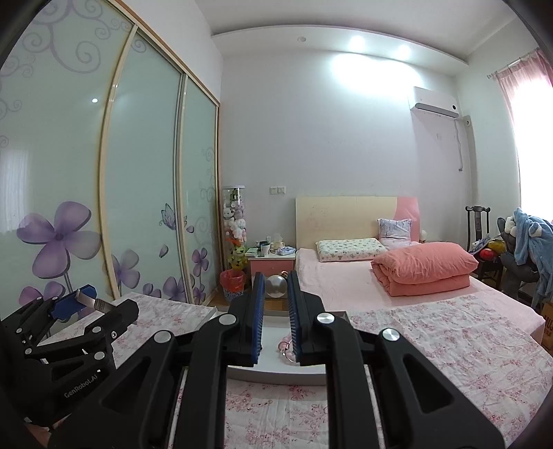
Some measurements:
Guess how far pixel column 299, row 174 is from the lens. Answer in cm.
approx. 231.9 cm
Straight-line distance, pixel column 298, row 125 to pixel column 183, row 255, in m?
approx. 1.828 m
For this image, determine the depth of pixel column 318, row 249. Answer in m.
approx. 2.012 m
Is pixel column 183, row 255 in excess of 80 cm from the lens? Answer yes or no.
yes
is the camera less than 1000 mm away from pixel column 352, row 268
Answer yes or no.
no
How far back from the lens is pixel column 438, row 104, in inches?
approx. 72.2 in
